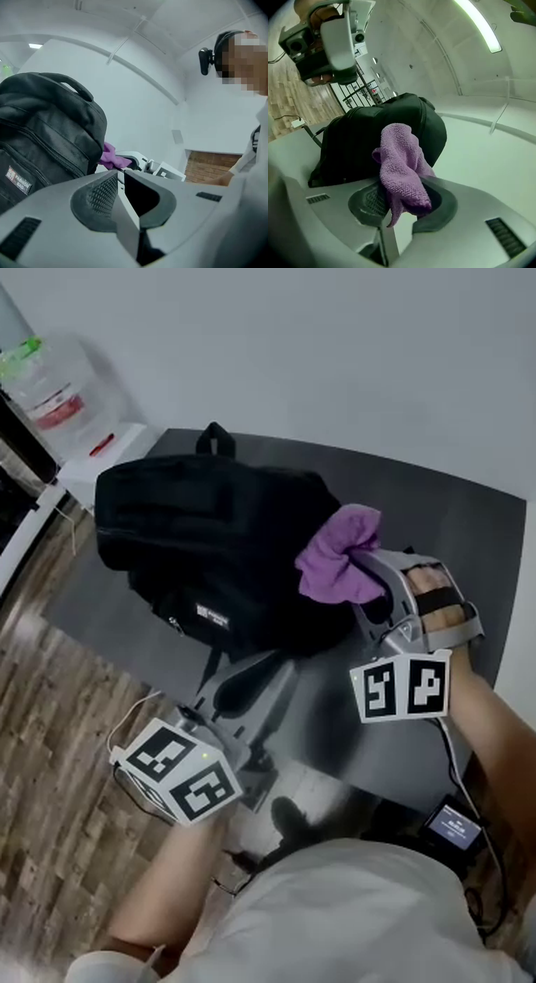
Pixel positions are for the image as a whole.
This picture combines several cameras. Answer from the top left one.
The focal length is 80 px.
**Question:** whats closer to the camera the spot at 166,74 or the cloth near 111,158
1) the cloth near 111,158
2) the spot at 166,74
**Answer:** 1) the cloth near 111,158

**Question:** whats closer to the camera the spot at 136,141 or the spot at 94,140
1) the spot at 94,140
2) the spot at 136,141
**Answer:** 1) the spot at 94,140

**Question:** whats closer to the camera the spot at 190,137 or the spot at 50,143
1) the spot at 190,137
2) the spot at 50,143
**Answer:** 2) the spot at 50,143

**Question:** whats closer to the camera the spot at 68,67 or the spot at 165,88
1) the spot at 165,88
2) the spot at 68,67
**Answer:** 2) the spot at 68,67

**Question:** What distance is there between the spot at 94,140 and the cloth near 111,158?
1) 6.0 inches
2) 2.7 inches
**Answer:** 2) 2.7 inches

